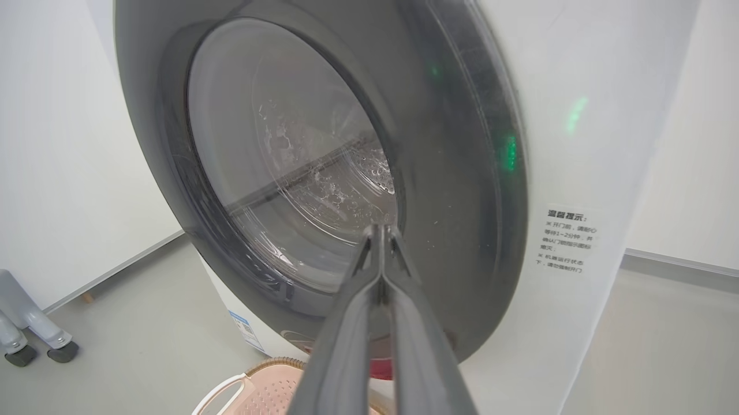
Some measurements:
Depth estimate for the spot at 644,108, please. The camera is 0.135 m from the spot at 644,108.
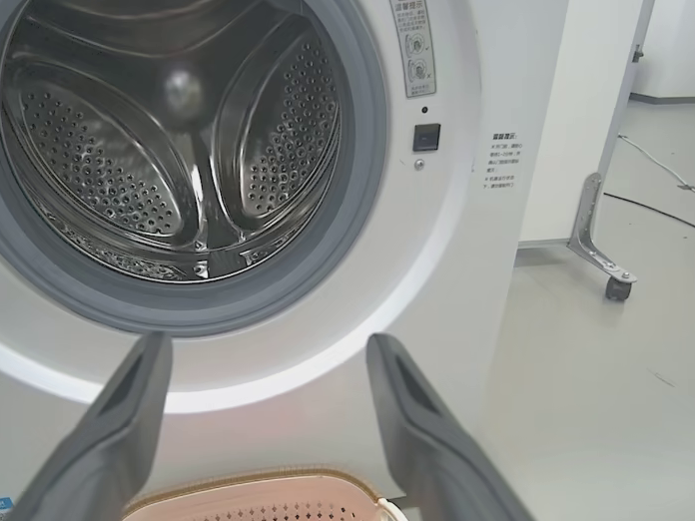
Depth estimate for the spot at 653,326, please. The camera is 1.038 m from the spot at 653,326.
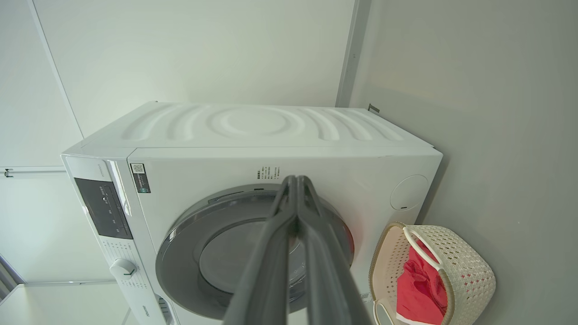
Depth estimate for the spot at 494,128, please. The camera is 0.440 m from the spot at 494,128.
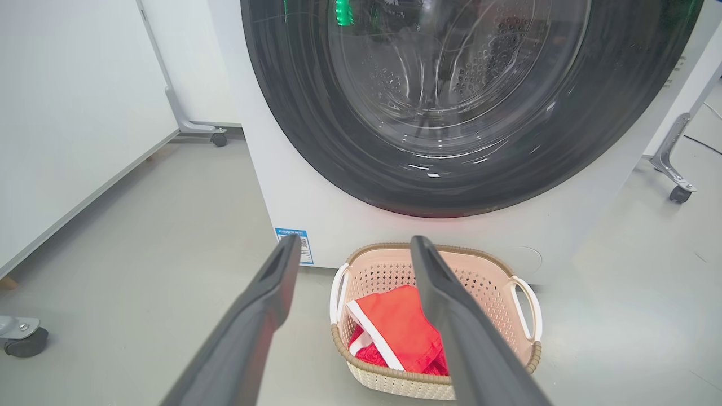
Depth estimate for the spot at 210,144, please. The camera is 1.147 m from the spot at 210,144.
